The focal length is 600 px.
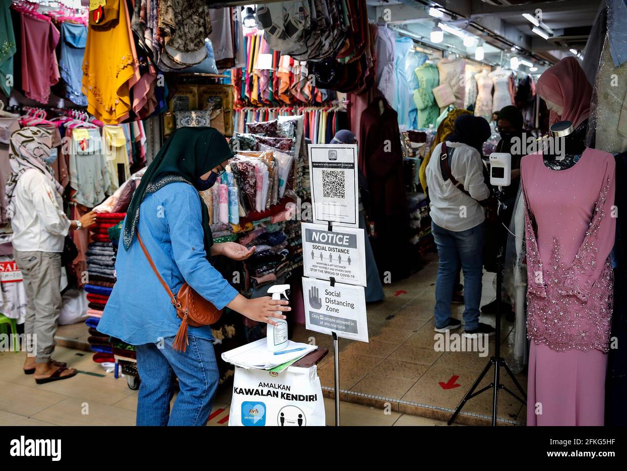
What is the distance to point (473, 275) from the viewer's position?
4.81 meters

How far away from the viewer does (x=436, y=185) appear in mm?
4775

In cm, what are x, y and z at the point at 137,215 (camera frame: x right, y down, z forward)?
(-77, -9, 261)

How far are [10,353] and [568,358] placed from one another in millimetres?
4342

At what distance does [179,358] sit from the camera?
2620mm

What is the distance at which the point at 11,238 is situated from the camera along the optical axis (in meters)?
4.56

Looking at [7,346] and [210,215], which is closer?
[210,215]

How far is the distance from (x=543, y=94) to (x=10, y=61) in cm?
419

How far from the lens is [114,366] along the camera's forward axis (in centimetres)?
446

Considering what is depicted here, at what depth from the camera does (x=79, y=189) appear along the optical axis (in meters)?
5.55

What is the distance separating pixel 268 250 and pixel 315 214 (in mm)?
1496

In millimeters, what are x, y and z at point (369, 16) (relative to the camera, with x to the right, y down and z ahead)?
(667, -2590, 7118)

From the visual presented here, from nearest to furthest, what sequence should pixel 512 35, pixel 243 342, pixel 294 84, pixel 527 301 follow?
pixel 527 301
pixel 243 342
pixel 294 84
pixel 512 35

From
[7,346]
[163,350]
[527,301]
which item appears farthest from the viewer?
[7,346]

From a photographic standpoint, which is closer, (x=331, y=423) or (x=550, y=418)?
(x=550, y=418)

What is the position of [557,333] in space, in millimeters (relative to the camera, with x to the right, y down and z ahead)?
(1188, 477, 2926)

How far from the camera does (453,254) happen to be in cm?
488

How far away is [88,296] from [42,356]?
0.54 metres

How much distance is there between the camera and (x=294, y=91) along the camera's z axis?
6972 millimetres

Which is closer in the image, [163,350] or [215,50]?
[163,350]

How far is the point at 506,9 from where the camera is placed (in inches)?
214

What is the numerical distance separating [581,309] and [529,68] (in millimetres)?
11466

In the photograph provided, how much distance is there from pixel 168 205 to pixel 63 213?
7.19 ft
